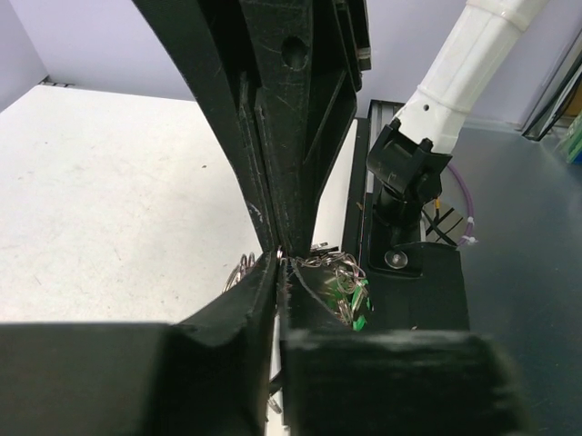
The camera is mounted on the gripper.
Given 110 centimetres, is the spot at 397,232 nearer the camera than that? yes
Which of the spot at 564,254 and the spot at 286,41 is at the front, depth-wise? the spot at 286,41
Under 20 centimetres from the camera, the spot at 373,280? no
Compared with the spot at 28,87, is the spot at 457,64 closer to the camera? yes
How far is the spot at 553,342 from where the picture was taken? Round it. about 41 centimetres
